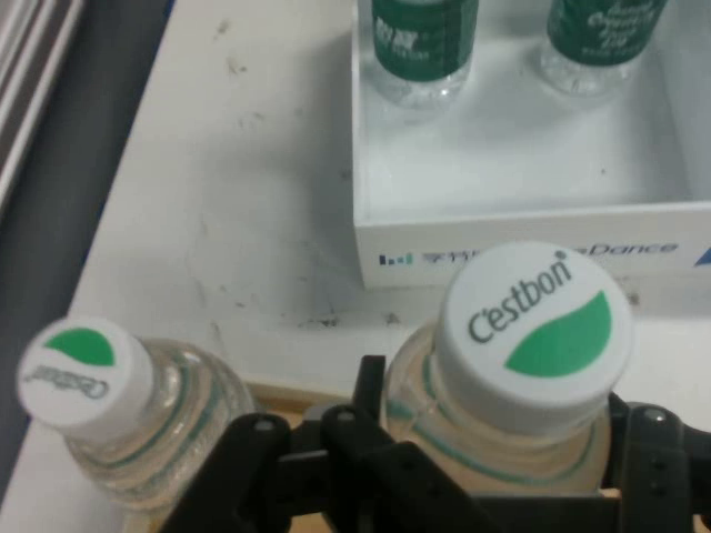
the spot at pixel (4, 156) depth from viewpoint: 526 millimetres
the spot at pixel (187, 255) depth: 399 millimetres
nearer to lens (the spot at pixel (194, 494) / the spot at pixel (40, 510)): the spot at pixel (194, 494)
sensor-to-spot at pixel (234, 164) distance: 422 millimetres
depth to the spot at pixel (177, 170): 423 millimetres
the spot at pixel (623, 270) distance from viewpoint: 362 millimetres
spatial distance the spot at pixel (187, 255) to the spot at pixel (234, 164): 67 millimetres
